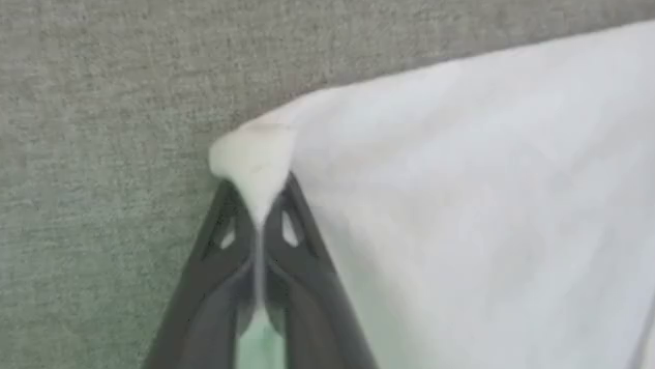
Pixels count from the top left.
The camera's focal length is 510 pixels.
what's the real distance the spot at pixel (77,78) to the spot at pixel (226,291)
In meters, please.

0.053 m

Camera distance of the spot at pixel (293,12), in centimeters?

9.6 cm

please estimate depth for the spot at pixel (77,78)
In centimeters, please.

9.2 cm

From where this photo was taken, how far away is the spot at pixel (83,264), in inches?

3.8 in

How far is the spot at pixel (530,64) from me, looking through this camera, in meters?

0.108 m

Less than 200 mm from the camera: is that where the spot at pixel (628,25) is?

Yes

